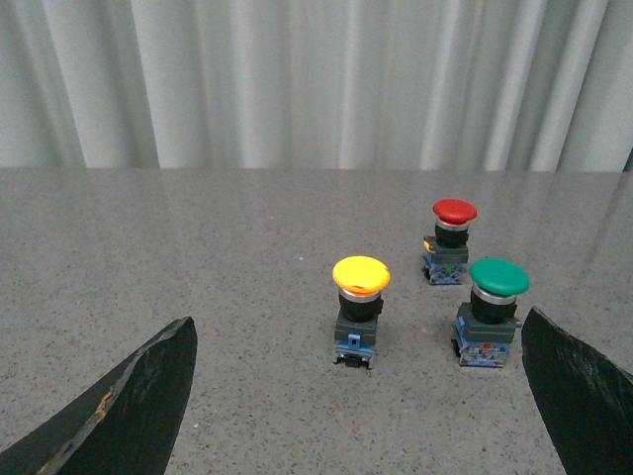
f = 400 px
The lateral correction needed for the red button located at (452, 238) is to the right.
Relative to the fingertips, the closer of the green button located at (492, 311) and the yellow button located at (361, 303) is the yellow button.
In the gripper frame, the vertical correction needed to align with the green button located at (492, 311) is 10.4 cm down.
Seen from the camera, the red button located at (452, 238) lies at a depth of 35.5 cm.
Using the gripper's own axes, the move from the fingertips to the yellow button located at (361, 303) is 2.1 cm to the right, 9.5 cm down and 12.8 cm forward.
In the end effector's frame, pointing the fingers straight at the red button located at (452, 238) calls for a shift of 11.4 cm to the right and 10.5 cm down.
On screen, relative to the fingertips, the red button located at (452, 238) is higher.
